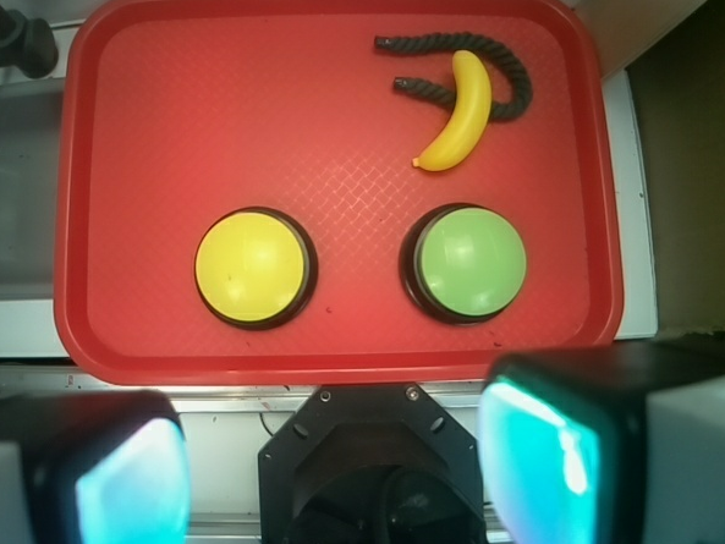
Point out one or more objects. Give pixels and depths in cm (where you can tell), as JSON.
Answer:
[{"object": "banana", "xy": [462, 113], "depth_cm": 28.3}, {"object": "rope", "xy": [454, 43]}]

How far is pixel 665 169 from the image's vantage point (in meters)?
0.31

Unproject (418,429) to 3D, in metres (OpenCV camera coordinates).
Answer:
(0.038, 0.105, 0.270)

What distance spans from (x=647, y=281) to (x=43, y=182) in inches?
19.26

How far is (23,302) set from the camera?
11.22 inches

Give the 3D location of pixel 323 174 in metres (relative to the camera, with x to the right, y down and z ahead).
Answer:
(-0.029, -0.074, 0.303)

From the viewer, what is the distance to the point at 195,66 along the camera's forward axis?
1.000ft

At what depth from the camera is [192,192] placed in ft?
0.97

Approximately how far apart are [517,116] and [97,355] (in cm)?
36.7

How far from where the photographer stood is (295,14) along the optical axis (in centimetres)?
31.3

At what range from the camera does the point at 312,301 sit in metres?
0.30

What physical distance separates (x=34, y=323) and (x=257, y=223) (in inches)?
7.78

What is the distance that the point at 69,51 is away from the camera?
30.3cm

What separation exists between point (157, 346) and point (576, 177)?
34.6 centimetres

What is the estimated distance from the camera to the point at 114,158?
0.30m
